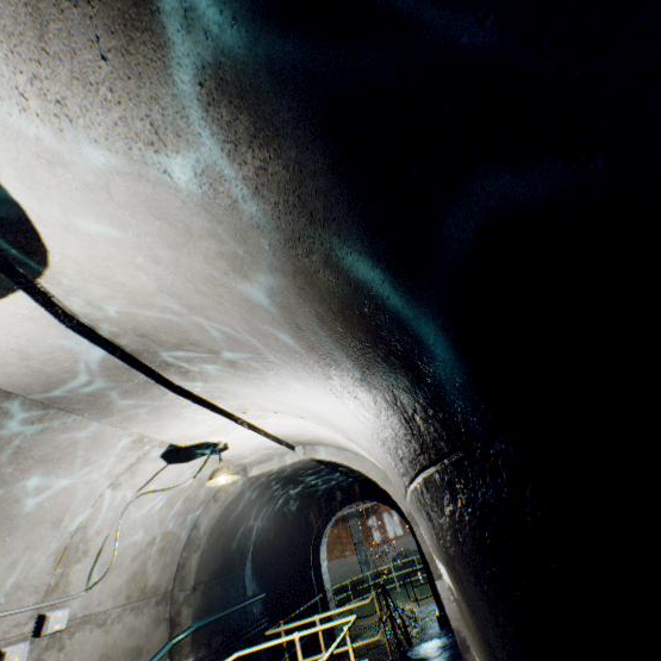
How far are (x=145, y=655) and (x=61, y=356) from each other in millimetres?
5416

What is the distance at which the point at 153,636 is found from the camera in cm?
582

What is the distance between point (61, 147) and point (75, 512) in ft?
15.1

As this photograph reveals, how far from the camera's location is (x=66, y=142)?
1440 mm

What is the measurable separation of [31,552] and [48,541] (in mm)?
166

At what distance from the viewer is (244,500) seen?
8.19m

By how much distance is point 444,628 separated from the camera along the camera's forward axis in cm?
1076

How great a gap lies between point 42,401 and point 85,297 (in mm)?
1392

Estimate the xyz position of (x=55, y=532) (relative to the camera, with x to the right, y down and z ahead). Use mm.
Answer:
(-3066, 2274, 4396)

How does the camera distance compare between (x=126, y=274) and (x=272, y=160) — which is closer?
(x=272, y=160)

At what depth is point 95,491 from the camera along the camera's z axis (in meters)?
4.65

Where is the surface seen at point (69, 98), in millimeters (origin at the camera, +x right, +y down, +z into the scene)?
(-850, -761, 1304)

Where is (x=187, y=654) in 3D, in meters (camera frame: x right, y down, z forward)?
(-2.24, 5.14, 6.09)

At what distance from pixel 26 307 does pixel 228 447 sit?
12.3 ft

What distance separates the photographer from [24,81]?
4.27 ft

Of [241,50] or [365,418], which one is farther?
[365,418]

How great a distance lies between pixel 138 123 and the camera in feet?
4.23

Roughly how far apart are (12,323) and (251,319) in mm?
1546

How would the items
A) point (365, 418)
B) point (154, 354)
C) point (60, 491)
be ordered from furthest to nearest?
point (60, 491) > point (154, 354) > point (365, 418)

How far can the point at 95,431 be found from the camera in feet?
13.3

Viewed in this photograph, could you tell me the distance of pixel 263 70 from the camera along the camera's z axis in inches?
39.8

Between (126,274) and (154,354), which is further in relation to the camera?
(154,354)

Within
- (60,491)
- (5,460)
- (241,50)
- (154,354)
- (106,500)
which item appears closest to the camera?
(241,50)
